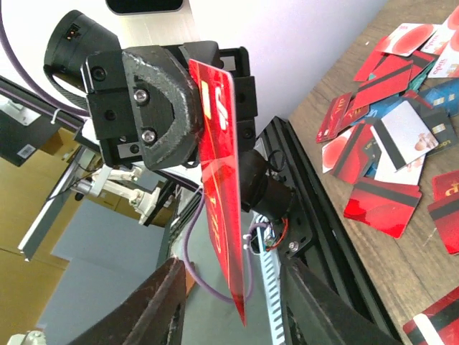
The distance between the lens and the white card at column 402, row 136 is 33 centimeters.
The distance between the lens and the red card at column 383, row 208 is 32 centimeters.
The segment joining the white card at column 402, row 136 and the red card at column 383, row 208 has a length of 9 centimeters.
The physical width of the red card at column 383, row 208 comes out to 5 centimeters.
